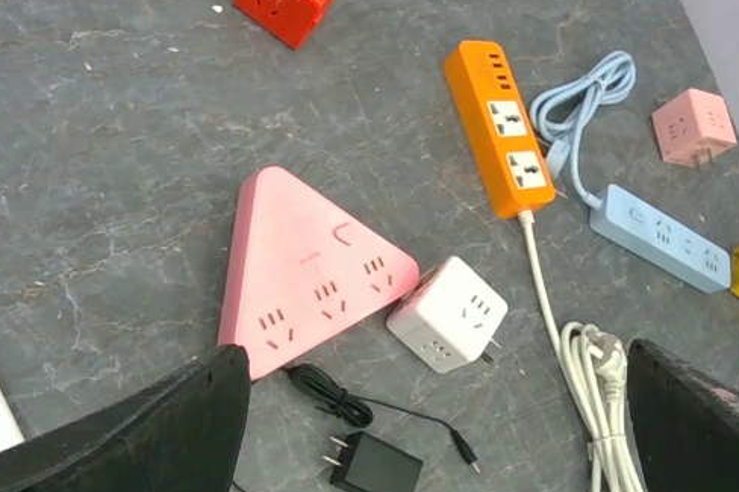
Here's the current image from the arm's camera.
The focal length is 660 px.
Give me the range from the camera to the white charger located at (449, 315).
[A] 0.443 m
[B] 0.178 m
[C] 0.113 m
[D] 0.281 m
Answer: [A] 0.443 m
Planning a pinch grasp: is the white charger located at (449, 315) narrower than the 0.032 m finger gap?
[A] Yes
[B] No
Answer: [B] No
Between the orange power strip located at (479, 74) and the pink triangular power strip located at (318, 271), which is at greater depth?
[A] the orange power strip
[B] the pink triangular power strip
Answer: [A] the orange power strip
Give your best guess for how wide the orange power strip located at (479, 74) is.
[A] 0.056 m
[B] 0.142 m
[C] 0.089 m
[D] 0.035 m
Answer: [A] 0.056 m
Compute the real length of the orange power strip located at (479, 74).
[A] 0.252 m
[B] 0.161 m
Answer: [B] 0.161 m
